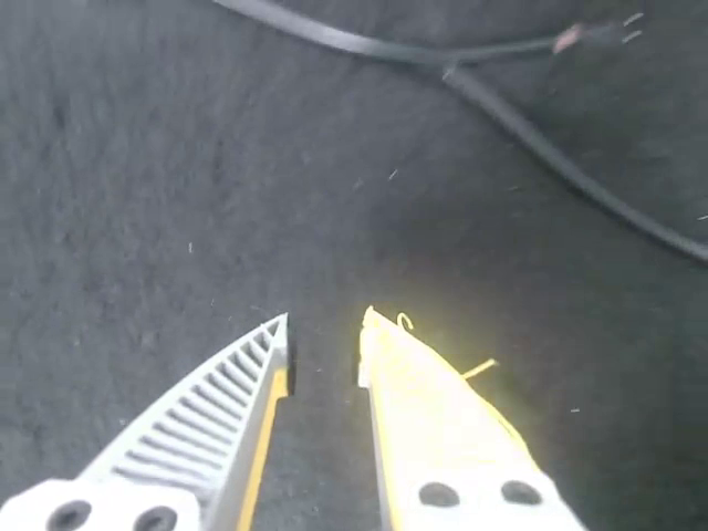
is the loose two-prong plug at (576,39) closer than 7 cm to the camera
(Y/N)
N.
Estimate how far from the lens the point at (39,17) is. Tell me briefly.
Somewhere near 18.6 cm.
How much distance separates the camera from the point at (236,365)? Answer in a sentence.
It's roughly 11.1 cm from the lens.
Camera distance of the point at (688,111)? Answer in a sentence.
I'd say 16.8 cm.
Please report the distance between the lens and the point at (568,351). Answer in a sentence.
The point at (568,351) sits about 17.3 cm away.
